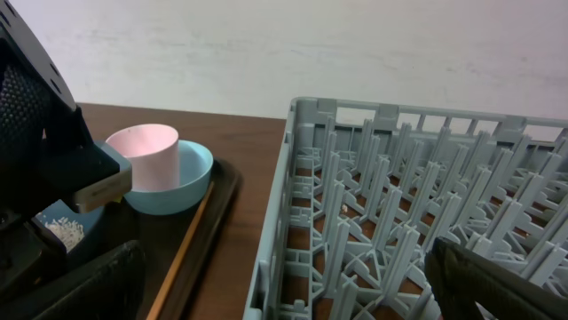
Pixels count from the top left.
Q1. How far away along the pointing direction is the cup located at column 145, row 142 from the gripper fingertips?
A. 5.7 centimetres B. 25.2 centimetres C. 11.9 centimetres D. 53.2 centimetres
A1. B. 25.2 centimetres

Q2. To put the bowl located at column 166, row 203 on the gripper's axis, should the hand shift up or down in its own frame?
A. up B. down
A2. B. down

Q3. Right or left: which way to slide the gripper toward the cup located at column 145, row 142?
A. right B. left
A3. B. left

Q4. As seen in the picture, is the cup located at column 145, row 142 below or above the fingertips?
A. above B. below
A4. A. above

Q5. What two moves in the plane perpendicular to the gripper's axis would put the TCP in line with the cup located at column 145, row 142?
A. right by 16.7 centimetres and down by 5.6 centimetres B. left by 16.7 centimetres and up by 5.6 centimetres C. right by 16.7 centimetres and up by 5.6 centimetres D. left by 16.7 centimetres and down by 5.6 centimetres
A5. D. left by 16.7 centimetres and down by 5.6 centimetres

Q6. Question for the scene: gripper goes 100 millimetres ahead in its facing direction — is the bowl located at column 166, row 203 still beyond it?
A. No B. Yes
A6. B. Yes

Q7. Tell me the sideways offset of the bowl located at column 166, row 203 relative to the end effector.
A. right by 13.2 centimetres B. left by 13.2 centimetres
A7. B. left by 13.2 centimetres

